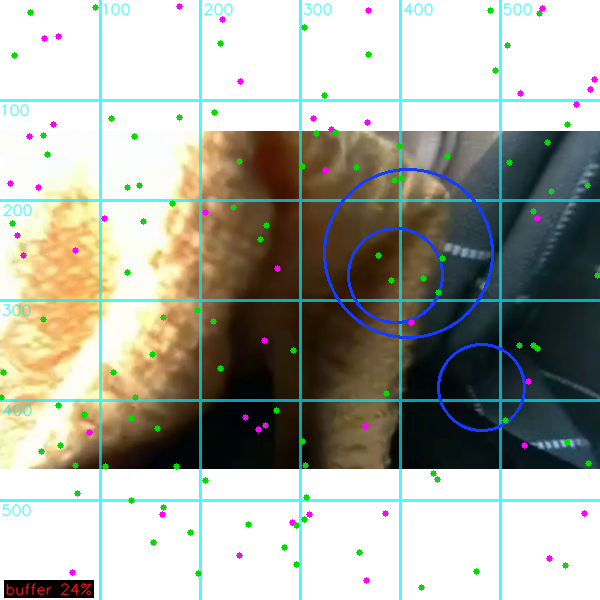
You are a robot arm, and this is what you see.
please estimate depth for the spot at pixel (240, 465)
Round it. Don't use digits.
Six centimetres
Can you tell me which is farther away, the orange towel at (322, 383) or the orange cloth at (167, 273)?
The orange towel
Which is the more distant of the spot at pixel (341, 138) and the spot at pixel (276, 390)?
The spot at pixel (276, 390)
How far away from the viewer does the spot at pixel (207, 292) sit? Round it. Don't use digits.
Six centimetres
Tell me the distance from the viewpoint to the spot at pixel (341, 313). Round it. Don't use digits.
Eight centimetres
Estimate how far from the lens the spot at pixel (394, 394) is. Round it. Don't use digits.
Eight centimetres
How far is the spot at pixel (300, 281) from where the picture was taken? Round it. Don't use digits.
Eight centimetres
